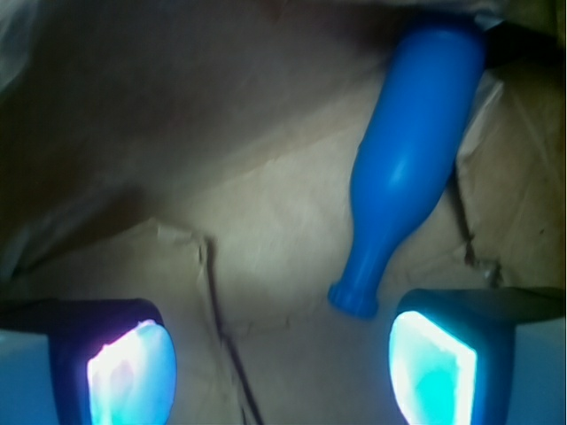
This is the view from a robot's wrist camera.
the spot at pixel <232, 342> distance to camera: 11.7cm
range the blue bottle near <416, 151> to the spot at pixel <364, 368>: 8.4cm
